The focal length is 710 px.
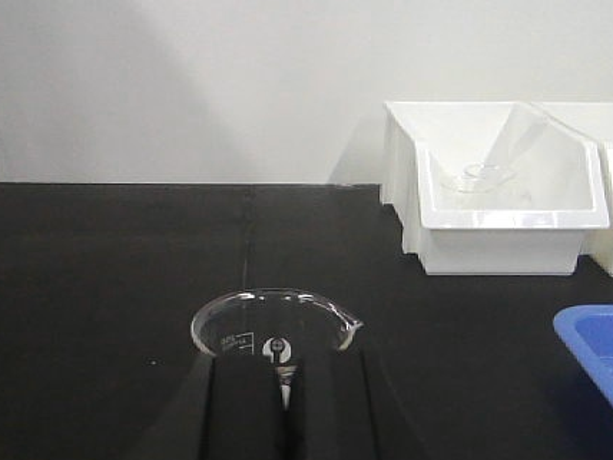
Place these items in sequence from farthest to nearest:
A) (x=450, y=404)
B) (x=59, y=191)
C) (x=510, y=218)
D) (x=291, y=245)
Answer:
(x=59, y=191), (x=291, y=245), (x=510, y=218), (x=450, y=404)

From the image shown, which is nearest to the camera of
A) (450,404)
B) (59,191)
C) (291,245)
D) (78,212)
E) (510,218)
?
(450,404)

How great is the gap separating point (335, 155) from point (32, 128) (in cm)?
35.7

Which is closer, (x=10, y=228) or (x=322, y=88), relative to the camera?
(x=10, y=228)

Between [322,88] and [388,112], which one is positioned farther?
[322,88]

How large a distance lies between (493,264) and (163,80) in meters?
0.426

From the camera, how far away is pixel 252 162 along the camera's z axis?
84.9 cm

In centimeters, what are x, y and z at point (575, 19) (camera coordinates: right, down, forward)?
(30.2, -23.7, 81.0)

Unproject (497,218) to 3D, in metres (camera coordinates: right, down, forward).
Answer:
(0.156, -0.009, 0.583)

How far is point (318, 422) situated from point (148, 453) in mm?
22

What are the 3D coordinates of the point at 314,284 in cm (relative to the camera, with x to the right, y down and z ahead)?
(0.7, 4.7, 60.2)

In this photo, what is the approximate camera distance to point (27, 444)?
40.0 centimetres

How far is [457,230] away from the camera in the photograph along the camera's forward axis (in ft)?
1.918

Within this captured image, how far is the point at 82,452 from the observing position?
1.297 feet

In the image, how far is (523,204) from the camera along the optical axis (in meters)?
0.679

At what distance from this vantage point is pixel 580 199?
23.87 inches

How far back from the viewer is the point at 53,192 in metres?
0.804

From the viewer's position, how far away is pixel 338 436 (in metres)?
0.092

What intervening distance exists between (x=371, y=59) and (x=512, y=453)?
0.518 metres

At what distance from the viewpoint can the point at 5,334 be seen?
510 mm

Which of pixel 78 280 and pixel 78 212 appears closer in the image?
pixel 78 280

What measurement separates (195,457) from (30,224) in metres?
0.684

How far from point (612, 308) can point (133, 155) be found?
55.4 centimetres
